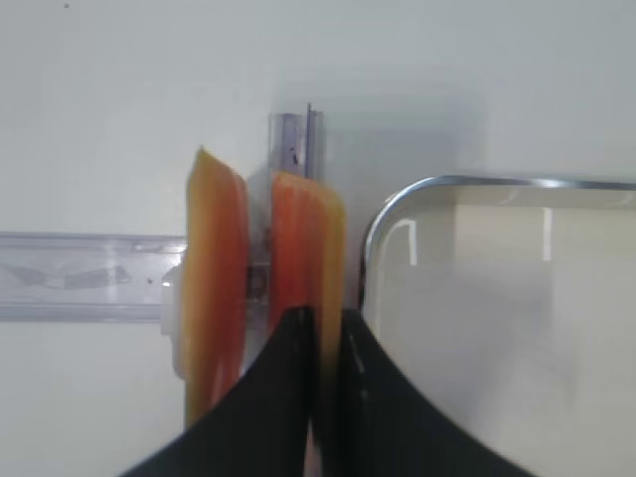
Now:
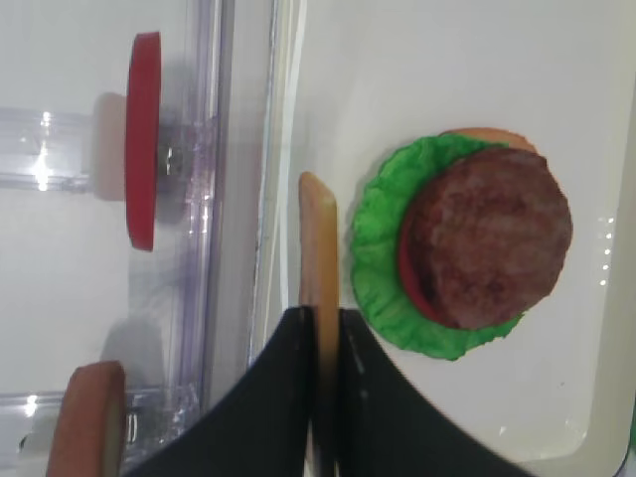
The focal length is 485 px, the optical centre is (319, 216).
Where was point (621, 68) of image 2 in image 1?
out of view
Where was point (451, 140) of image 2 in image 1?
out of view
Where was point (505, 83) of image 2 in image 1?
out of view
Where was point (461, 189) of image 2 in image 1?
out of view
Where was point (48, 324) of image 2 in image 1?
out of view
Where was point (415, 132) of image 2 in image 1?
out of view
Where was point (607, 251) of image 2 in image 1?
out of view
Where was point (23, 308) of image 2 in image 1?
out of view
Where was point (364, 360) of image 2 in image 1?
on the gripper
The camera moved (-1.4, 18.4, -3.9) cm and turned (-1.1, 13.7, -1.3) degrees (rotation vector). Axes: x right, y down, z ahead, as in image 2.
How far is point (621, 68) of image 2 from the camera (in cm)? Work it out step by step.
Match in image 1: out of view, so can't triangulate
Estimated depth ≈ 30.0 cm
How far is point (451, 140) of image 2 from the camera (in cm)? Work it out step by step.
Match in image 1: out of view, so can't triangulate
Estimated depth ≈ 24.6 cm
